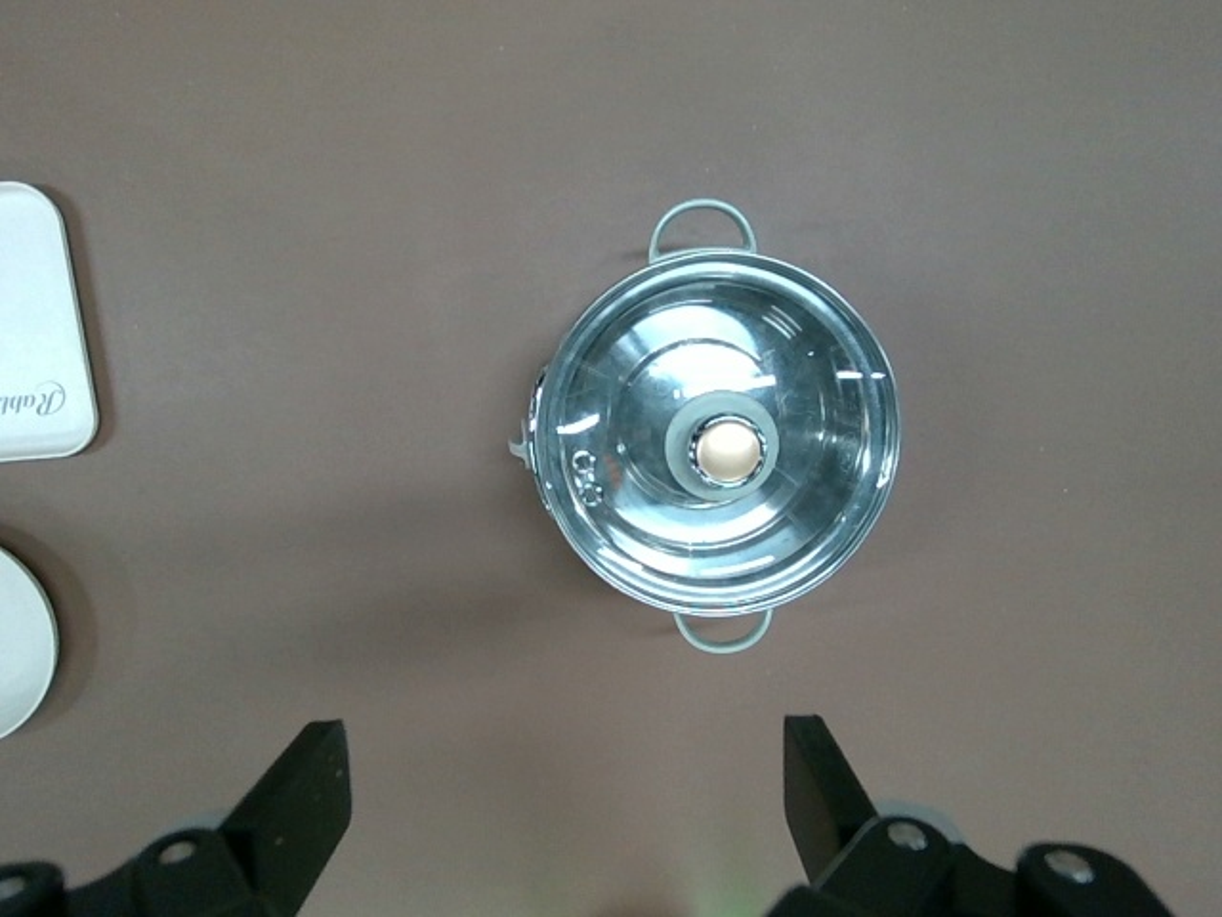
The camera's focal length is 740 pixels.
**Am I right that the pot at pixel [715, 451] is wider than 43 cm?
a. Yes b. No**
b. No

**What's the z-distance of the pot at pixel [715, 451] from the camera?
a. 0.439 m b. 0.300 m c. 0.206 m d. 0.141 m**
a. 0.439 m

